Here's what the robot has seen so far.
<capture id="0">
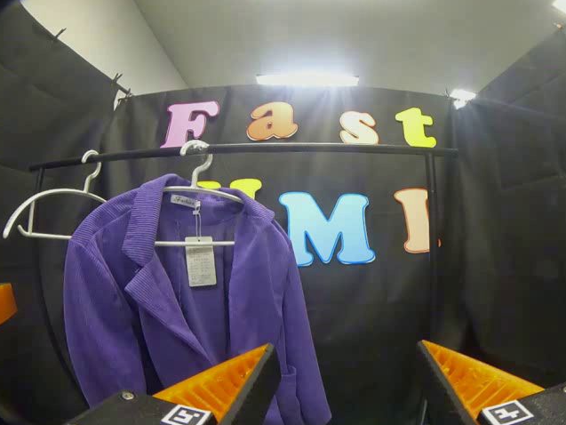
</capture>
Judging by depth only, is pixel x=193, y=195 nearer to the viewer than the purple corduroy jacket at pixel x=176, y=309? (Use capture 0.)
no
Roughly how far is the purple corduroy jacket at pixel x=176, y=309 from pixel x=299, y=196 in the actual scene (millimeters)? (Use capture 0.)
749 millimetres
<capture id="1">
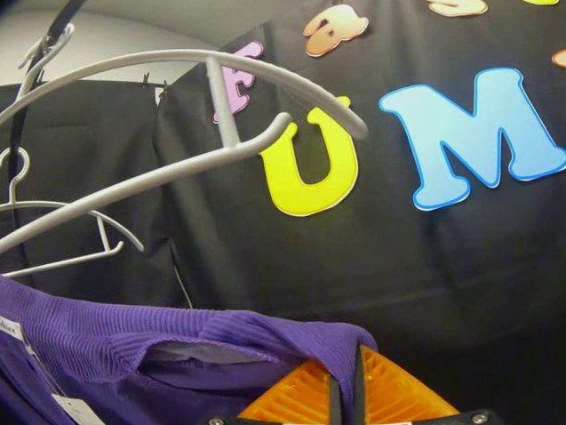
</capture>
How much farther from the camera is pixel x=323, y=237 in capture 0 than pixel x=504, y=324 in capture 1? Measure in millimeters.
619 millimetres
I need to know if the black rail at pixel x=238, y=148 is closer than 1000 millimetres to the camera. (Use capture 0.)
yes
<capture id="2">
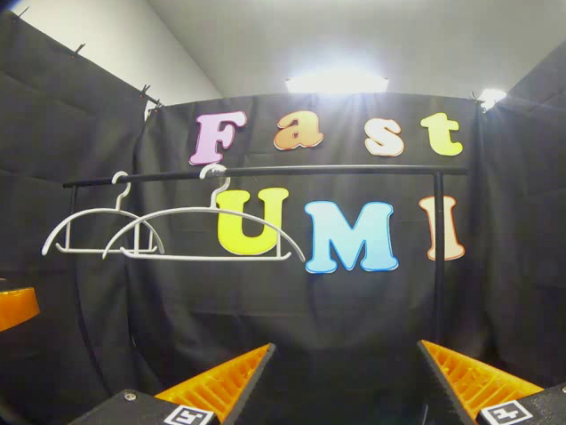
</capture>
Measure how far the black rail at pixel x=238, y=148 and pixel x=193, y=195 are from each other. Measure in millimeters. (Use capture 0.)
117 millimetres
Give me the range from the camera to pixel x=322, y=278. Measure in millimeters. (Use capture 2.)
989 millimetres
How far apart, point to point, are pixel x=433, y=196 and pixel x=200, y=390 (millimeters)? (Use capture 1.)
514 millimetres
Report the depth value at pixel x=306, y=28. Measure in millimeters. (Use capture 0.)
1979 millimetres
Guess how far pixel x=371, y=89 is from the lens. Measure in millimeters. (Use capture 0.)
1270 millimetres
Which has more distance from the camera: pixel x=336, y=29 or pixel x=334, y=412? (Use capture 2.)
pixel x=336, y=29
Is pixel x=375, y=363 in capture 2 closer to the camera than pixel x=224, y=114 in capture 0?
yes
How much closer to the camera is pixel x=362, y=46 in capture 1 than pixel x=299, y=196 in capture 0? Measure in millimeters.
422 millimetres
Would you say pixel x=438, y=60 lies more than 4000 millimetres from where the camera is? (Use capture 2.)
no
